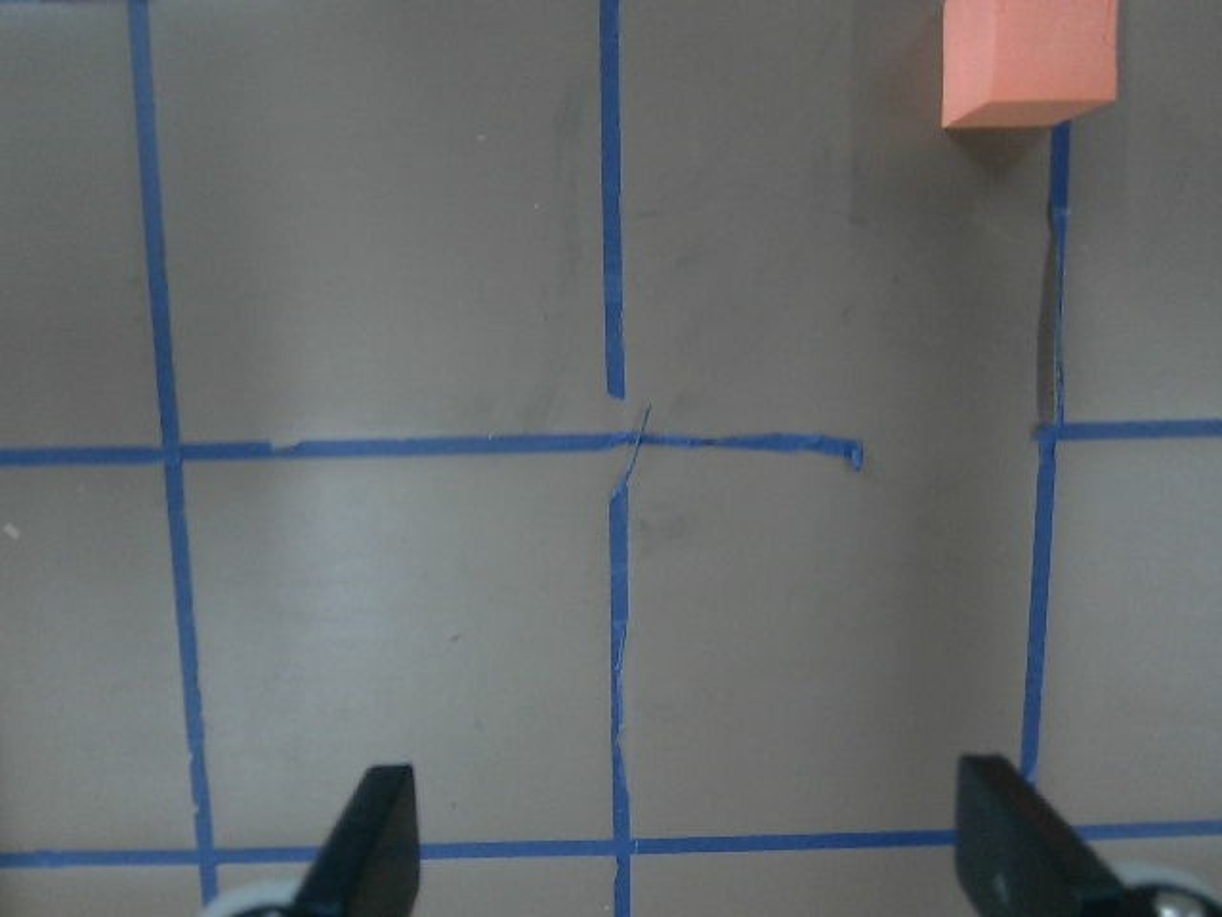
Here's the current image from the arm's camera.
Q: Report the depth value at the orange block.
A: 16.0 inches
